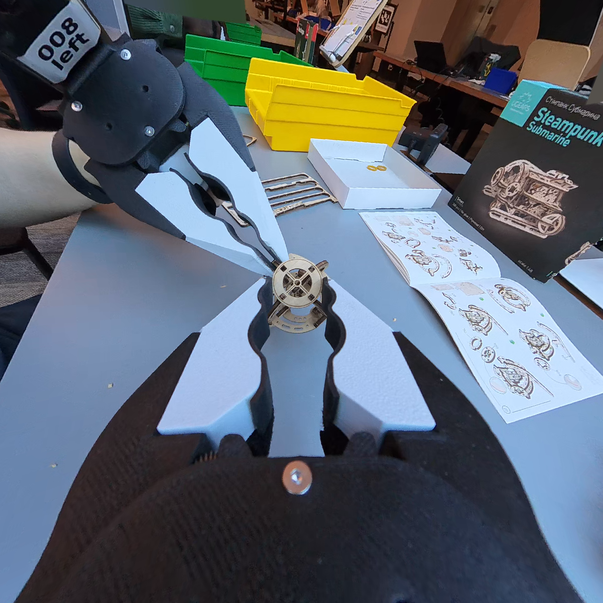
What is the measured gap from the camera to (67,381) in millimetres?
173

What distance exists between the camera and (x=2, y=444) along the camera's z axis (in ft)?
0.48

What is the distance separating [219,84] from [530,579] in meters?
0.85

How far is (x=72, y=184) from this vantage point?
0.744ft

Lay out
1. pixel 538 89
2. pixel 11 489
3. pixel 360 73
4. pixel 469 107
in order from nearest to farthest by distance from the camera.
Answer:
pixel 11 489 < pixel 538 89 < pixel 469 107 < pixel 360 73

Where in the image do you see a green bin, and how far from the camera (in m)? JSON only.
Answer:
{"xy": [222, 68], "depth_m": 0.597}

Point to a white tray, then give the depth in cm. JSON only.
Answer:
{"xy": [375, 192], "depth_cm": 37.5}

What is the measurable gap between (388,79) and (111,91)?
330.9 centimetres

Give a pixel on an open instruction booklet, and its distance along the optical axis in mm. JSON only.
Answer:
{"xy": [457, 293], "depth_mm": 281}

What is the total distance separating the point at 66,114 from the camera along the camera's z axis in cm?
14.5

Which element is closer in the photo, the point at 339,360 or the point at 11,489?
the point at 339,360

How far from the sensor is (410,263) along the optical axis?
303mm

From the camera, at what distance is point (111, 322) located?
8.13 inches

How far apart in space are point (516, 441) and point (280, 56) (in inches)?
42.11

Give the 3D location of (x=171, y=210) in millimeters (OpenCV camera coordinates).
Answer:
(-80, -56, 155)

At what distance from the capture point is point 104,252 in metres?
0.25

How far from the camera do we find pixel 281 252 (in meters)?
0.16

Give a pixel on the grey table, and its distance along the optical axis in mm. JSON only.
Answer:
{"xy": [130, 310], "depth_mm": 216}

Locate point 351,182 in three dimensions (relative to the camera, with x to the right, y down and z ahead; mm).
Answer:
(89, -211, 448)

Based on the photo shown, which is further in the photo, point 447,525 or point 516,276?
point 516,276

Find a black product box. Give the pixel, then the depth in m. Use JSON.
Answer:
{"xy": [535, 182], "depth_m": 0.321}

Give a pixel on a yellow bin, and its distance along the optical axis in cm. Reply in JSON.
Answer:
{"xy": [326, 114], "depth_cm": 46.0}

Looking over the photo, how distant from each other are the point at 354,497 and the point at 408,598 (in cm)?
1.4
